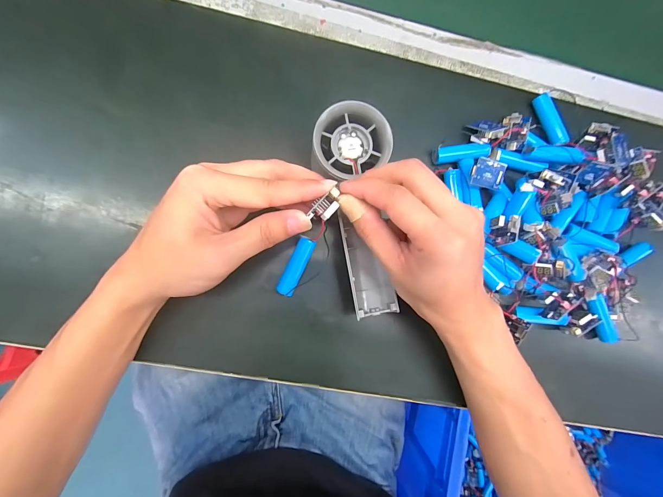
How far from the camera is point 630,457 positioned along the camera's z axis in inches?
25.04

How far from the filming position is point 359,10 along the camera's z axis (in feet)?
0.936

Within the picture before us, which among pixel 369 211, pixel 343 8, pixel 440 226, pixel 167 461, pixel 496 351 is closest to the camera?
pixel 440 226

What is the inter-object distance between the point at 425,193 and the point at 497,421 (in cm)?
18.6

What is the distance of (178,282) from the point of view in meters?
0.185

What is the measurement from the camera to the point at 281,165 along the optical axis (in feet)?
0.674

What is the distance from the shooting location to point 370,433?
1.371 ft

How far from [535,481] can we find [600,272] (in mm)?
182

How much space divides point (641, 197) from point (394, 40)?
0.257 meters

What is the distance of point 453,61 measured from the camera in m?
0.292

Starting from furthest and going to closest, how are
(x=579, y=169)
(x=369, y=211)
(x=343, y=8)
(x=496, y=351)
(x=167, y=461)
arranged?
1. (x=167, y=461)
2. (x=343, y=8)
3. (x=579, y=169)
4. (x=496, y=351)
5. (x=369, y=211)

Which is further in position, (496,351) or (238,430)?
(238,430)

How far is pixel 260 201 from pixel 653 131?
1.291 feet

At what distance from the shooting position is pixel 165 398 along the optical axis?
42.7 cm

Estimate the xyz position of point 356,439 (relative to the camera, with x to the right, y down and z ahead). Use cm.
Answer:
(3.4, 26.0, 41.9)

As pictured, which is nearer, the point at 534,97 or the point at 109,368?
the point at 109,368

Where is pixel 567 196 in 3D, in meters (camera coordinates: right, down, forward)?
(0.201, -0.045, 0.262)

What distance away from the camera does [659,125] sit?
0.995ft

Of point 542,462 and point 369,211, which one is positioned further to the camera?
point 542,462

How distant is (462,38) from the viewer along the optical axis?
0.958 ft

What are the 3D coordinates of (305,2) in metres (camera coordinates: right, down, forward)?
(-0.023, -0.223, 0.279)

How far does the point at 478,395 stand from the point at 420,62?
296 mm

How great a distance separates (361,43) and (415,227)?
0.684 ft
